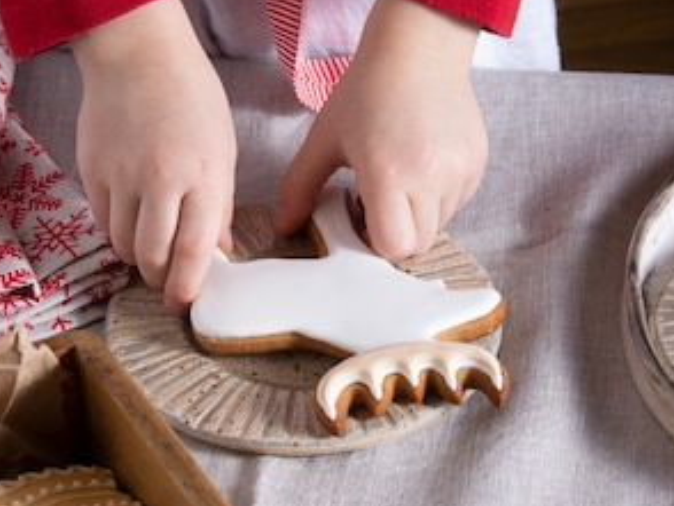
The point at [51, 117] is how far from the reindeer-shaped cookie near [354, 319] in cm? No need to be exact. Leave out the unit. 23
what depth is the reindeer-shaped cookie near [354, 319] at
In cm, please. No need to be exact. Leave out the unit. 95
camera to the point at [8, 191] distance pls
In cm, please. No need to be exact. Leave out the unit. 106
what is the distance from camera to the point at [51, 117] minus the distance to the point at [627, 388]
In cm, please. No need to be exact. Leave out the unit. 19
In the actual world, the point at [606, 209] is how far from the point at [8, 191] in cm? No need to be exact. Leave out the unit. 23
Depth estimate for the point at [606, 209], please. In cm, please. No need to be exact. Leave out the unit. 103
